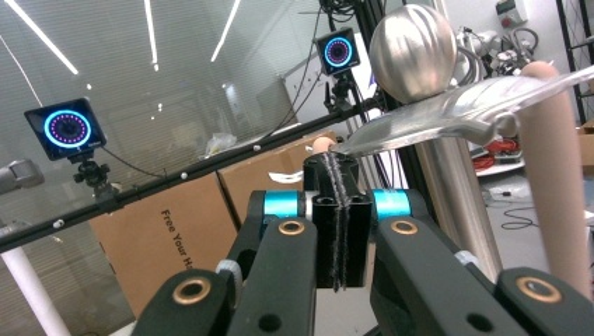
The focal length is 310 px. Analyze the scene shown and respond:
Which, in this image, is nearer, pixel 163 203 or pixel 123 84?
pixel 163 203

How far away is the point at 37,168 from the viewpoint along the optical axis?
141.1 centimetres

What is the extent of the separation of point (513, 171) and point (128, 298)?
2904 millimetres

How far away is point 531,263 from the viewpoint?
58.62 inches

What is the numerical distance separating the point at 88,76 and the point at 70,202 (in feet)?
3.045

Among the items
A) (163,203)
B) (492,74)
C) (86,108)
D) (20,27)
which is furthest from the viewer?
(492,74)

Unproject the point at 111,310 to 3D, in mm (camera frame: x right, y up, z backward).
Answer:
(-1367, -1052, -2217)

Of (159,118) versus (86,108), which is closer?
(86,108)

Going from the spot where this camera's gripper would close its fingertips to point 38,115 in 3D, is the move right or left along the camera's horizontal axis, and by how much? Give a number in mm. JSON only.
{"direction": "left", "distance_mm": 613}

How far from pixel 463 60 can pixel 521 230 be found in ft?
4.889

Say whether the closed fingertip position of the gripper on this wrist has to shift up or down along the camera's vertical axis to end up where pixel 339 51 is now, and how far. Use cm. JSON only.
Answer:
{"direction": "up", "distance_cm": 40.5}

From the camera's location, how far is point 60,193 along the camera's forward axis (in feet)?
7.107

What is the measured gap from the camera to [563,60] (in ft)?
8.147

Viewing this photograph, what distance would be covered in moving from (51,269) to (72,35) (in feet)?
5.313

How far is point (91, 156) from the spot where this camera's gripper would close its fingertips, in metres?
0.875

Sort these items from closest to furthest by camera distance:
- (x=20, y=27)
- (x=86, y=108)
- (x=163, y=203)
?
(x=86, y=108), (x=163, y=203), (x=20, y=27)

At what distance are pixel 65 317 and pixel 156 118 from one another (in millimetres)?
1537

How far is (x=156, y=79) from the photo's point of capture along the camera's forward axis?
2.317 meters

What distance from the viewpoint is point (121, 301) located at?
7.357 feet

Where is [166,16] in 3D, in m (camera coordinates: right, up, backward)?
(-1.007, 1.160, -2.319)

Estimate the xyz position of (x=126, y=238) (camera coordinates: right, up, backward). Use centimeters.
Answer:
(-84.7, -35.6, -150.3)

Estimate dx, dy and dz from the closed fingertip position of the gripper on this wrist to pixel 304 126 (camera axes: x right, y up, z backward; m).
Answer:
(0.018, 0.154, -0.998)

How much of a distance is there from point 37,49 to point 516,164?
139.98 inches

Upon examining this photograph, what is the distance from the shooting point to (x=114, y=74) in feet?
7.242

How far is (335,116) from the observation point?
1.147m

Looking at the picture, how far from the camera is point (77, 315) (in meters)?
2.140

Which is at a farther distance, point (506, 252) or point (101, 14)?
point (101, 14)
